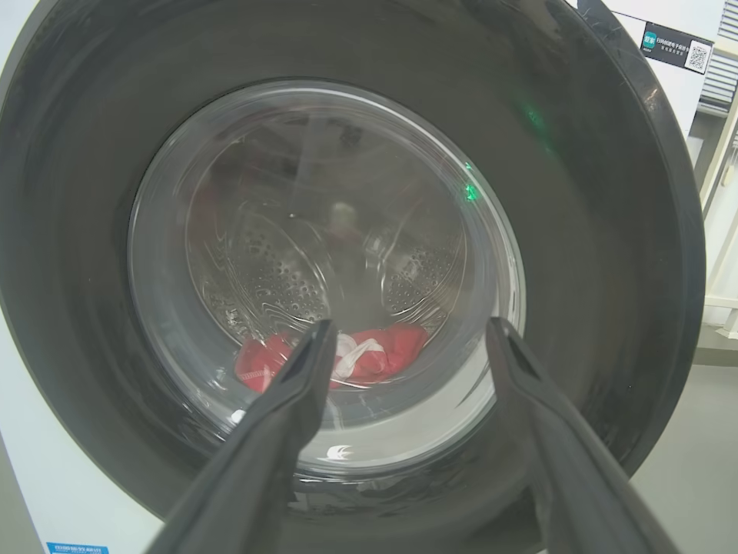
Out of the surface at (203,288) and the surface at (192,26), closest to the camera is the surface at (192,26).
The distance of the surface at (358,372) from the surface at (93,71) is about 13.3 inches.
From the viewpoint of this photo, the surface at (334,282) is 16.5 inches away.
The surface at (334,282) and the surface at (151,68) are 9.4 inches apart.
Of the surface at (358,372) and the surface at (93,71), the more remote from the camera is the surface at (358,372).
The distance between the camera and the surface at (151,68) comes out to 10.2 inches.
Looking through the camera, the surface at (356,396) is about 15.7 inches away.
